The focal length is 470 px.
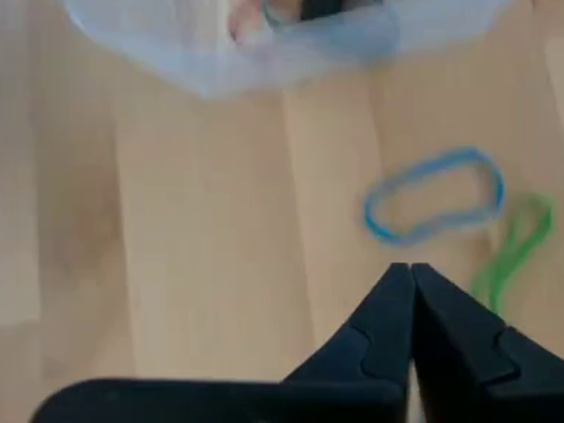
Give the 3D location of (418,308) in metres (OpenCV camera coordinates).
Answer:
(0.025, 0.018, 0.084)

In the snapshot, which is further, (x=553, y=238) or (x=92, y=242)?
(x=92, y=242)

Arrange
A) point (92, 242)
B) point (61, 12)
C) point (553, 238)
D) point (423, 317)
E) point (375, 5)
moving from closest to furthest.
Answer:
point (423, 317) < point (553, 238) < point (375, 5) < point (92, 242) < point (61, 12)

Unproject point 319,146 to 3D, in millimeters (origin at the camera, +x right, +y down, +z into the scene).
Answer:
(21, -34, 248)

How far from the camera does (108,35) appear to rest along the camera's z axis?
0.929 ft

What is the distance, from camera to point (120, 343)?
258 millimetres

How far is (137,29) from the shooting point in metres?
0.280

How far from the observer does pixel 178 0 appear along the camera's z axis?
0.907ft

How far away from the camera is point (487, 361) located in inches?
2.36

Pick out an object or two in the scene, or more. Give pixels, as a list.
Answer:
- clear bin [302,9]
- blue rubber band [433,197]

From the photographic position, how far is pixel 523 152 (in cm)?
22.5

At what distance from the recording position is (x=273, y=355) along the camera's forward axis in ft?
0.787

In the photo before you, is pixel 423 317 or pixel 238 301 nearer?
pixel 423 317

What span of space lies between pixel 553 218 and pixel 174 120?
0.206m

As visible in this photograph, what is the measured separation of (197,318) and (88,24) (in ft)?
0.587

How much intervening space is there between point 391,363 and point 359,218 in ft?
0.593

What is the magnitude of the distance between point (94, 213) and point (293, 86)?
0.416ft

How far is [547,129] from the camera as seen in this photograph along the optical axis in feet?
0.734
